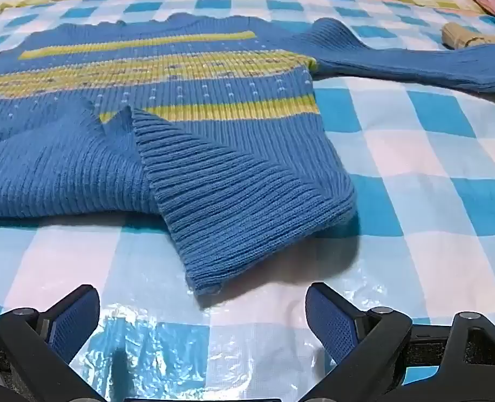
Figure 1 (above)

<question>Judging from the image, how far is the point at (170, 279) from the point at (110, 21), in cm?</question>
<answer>47.5 cm</answer>
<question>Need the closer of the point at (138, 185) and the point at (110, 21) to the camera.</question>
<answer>the point at (138, 185)</answer>
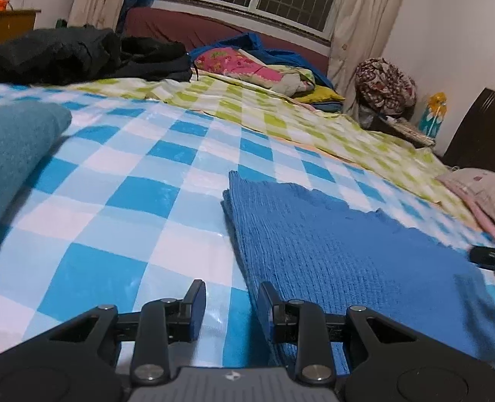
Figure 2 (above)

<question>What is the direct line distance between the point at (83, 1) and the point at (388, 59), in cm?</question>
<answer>244.6 cm</answer>
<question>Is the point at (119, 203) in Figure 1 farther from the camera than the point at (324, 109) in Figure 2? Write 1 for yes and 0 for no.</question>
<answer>0</answer>
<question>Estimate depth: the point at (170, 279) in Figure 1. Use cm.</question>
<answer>20.1 cm</answer>
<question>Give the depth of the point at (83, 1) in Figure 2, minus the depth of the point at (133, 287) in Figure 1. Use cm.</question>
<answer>124.9 cm</answer>
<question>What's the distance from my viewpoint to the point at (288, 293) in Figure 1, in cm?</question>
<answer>19.7 cm</answer>
